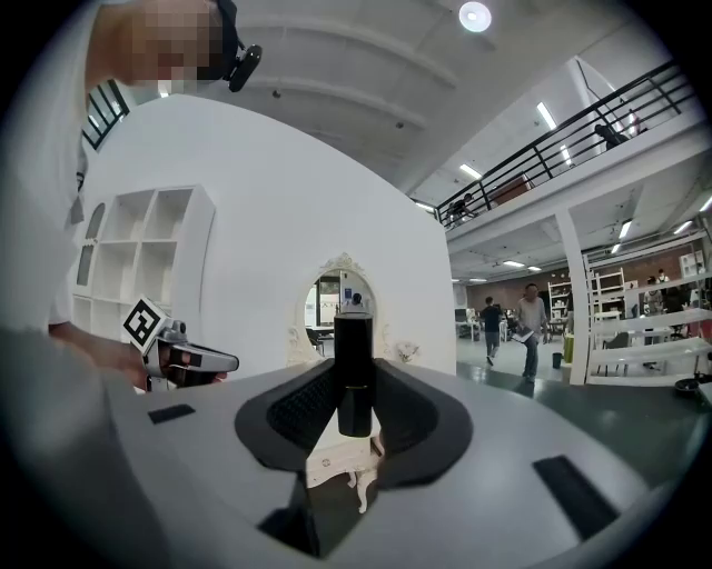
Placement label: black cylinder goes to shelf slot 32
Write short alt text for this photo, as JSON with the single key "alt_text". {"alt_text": "Fisheye view from a gripper holding a black cylinder in front of an ornate white mirror, with people walking in the background"}
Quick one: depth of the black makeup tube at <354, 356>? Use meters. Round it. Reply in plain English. Depth: 0.1 meters.
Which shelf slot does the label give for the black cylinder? Slot 32
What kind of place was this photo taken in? It is a large indoor space with white partition walls, shelving and an upper level with a railing.
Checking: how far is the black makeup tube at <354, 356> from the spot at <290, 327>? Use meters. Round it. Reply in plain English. Just about 0.9 meters.
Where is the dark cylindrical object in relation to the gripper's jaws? It is held between the two black jaws of the gripper.
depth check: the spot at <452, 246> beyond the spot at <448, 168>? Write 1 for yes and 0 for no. 0
